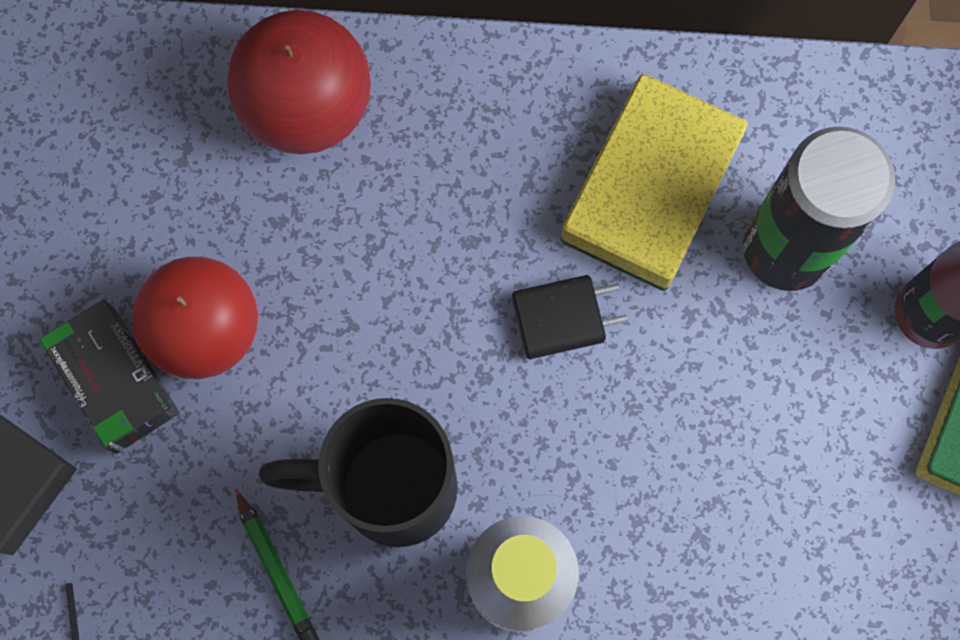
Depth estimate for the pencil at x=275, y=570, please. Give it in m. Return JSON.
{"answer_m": 0.760}
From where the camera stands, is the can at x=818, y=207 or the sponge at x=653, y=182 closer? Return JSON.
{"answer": "can"}
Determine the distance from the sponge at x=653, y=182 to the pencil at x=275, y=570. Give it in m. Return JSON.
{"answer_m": 0.306}
